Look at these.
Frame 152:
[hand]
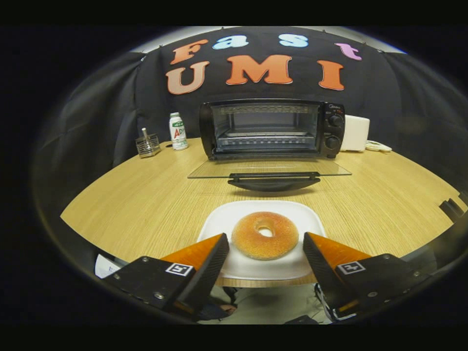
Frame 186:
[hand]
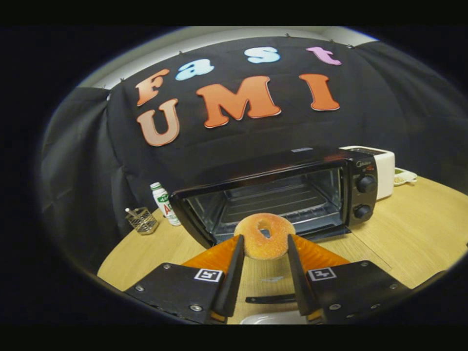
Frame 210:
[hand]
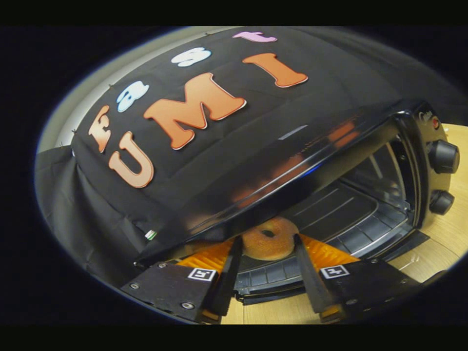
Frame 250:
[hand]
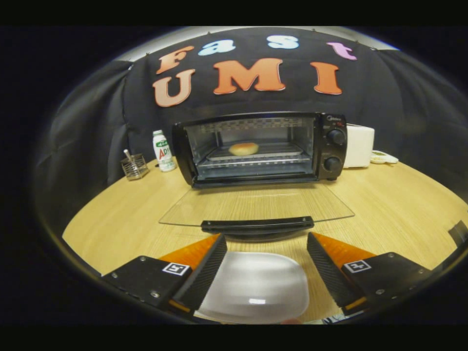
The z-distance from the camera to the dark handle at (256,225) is 7.6 inches.
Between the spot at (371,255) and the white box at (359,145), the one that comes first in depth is the spot at (371,255).
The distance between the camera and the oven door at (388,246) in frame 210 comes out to 4.0 inches.
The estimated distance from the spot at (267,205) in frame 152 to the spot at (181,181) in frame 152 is 8.7 inches.
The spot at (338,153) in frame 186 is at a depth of 10.2 inches.
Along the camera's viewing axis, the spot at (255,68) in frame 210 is 19.2 inches out.
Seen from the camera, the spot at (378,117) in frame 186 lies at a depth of 20.7 inches.
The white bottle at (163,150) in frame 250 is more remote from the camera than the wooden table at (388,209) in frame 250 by 14.4 inches.
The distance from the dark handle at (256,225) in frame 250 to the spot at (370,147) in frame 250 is 17.7 inches.
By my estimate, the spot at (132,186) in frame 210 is 27.9 inches from the camera.
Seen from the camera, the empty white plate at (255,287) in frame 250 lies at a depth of 5.5 inches.
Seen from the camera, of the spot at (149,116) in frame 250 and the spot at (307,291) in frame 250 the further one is the spot at (149,116) in frame 250.
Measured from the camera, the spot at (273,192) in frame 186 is 18.8 inches away.
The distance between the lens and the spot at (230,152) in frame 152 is 16.7 inches.
